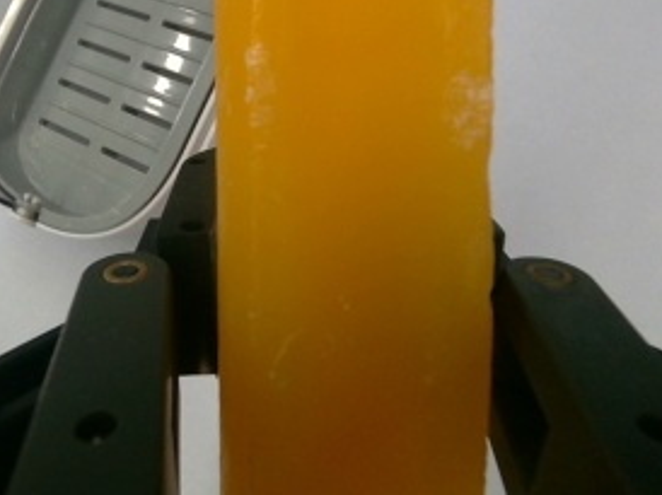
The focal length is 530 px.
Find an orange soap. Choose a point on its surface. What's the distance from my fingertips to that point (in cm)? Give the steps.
Where the fingertips would meet: pixel (296, 182), depth ~ 10.8 cm
Orange soap: pixel (356, 6), depth ~ 6.7 cm
Ahead = object depth - fingertip depth = 6.7 - 10.8 = -4.1 cm
Right of the fingertips ~ 0.6 cm
Down from the fingertips ~ -2.1 cm
Distance = sqrt(ahead**2 + right**2 + down**2) = sqrt((-4.1)**2 + 0.6**2 + (-2.1)**2) = 4.6 cm
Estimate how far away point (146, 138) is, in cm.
17.7
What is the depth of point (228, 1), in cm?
6.9
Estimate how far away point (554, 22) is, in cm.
21.3
